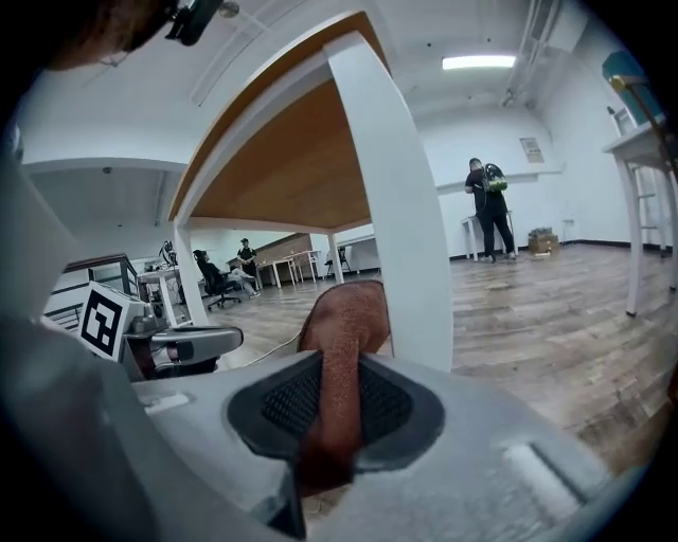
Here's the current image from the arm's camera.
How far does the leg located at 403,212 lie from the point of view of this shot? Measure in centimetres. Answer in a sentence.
In this image, the depth of the leg located at 403,212 is roughly 10.5 centimetres.
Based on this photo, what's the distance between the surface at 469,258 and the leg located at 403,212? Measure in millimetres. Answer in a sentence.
The direct distance between the surface at 469,258 and the leg located at 403,212 works out to 3437 millimetres.
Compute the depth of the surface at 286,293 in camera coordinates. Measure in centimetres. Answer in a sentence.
The surface at 286,293 is at a depth of 281.2 centimetres.
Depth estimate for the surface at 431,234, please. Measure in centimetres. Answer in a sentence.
The distance from the camera to the surface at 431,234 is 10.0 centimetres.
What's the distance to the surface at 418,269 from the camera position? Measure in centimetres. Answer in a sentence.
From the lens, the surface at 418,269 is about 10.7 centimetres away.
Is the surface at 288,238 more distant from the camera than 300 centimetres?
yes
